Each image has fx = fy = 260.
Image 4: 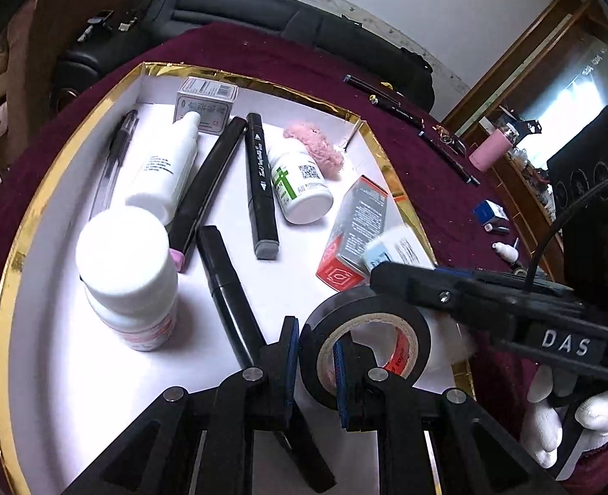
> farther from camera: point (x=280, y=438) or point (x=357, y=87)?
point (x=357, y=87)
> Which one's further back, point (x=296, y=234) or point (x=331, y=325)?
point (x=296, y=234)
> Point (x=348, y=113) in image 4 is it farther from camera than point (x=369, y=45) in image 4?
no
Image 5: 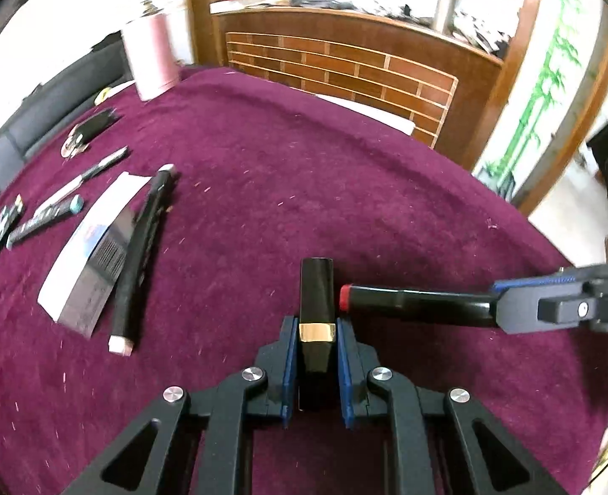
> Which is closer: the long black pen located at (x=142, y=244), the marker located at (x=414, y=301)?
marker
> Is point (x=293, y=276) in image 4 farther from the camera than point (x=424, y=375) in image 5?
yes
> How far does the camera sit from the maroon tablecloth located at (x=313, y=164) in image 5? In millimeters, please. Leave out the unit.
206
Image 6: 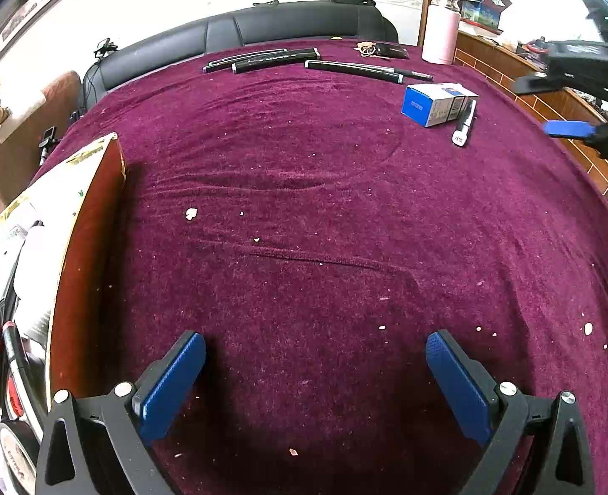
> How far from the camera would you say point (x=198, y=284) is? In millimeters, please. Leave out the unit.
129
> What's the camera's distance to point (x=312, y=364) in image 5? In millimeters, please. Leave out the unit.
95
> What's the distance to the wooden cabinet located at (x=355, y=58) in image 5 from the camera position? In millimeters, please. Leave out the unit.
620
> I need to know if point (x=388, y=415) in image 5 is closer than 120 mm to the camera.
yes
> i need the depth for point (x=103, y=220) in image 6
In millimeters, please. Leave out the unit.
146
